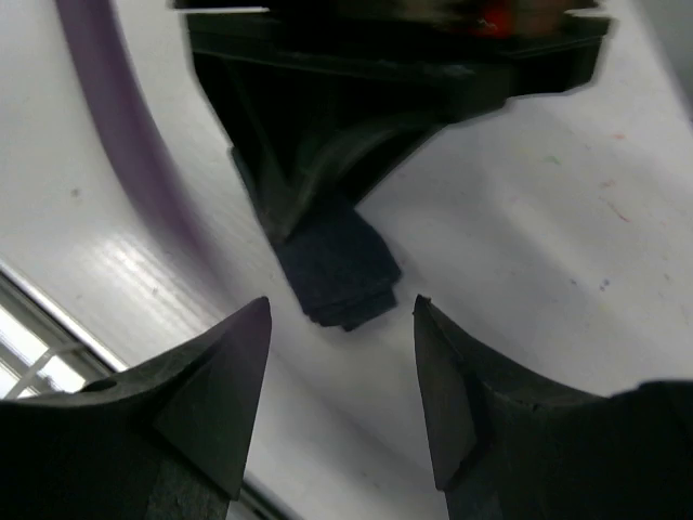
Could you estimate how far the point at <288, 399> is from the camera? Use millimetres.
200
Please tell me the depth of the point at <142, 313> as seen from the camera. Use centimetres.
20
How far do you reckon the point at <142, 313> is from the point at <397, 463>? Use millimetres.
140
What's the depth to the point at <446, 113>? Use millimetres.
78
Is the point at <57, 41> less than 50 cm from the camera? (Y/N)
Y
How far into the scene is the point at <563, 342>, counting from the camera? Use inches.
8
